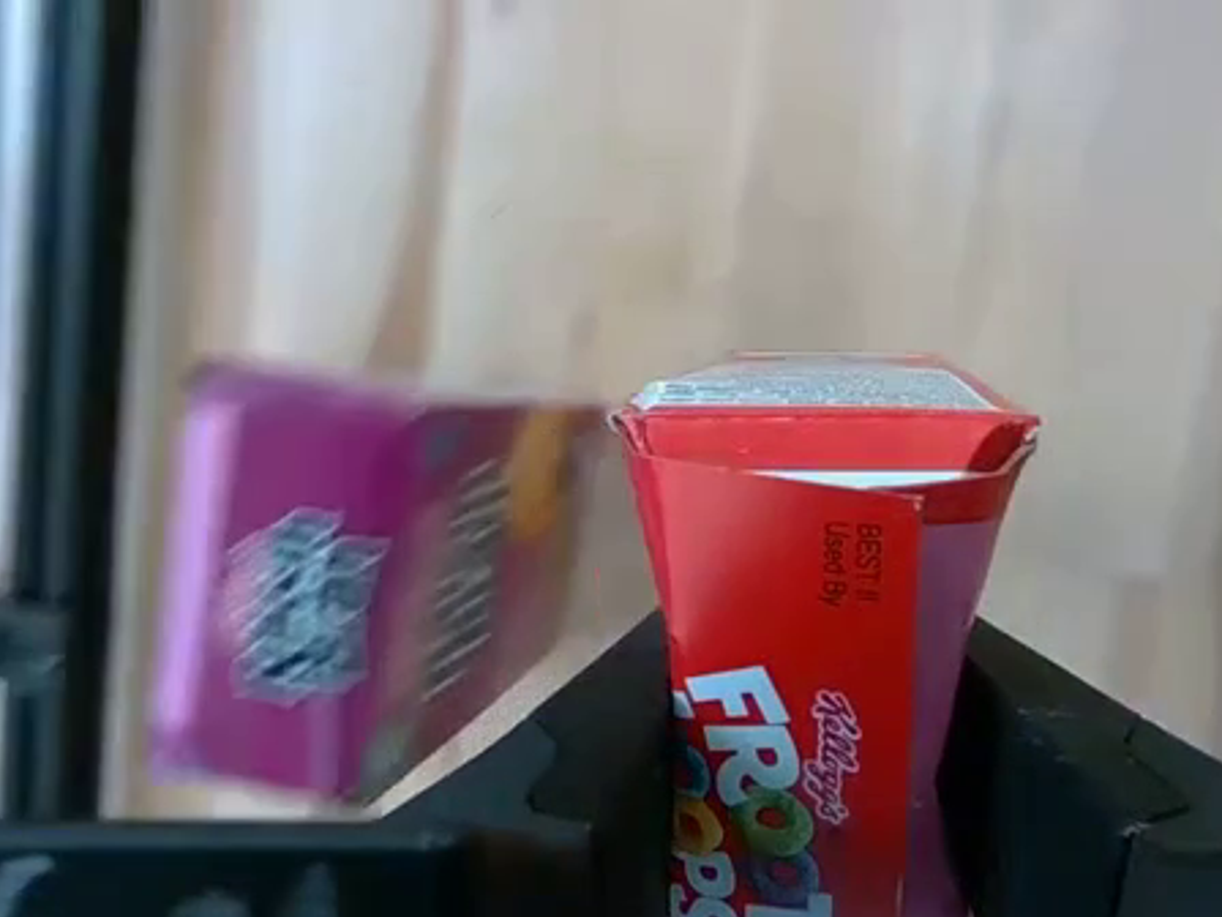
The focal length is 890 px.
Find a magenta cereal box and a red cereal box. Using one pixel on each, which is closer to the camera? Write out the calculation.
Magenta cereal box: at (377, 503), depth ≈ 14.4 cm
Red cereal box: at (825, 465), depth ≈ 7.8 cm
Compare the depths: 7.8 < 14.4
Closer to the camera: red cereal box
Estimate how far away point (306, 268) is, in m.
0.267
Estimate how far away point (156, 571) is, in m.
0.281
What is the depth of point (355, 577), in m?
0.144
